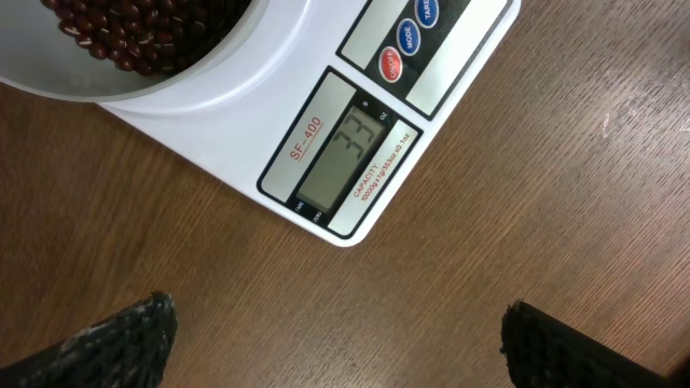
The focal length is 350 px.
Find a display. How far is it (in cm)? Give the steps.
Location: (360, 130)
Endpoints: (312, 205), (370, 117)
Span in pixels = √((370 − 312)² + (205 − 117)²) = 105 px
Actual span ≈ 5.2 cm
Distance from the camera = focal length × actual span / span in pixels = 350 × 5.2 / 105 = 17.3 cm
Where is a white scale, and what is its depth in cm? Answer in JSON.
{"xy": [313, 113], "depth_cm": 16.5}
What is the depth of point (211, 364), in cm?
21.7
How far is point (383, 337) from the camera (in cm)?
21.3
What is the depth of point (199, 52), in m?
0.136
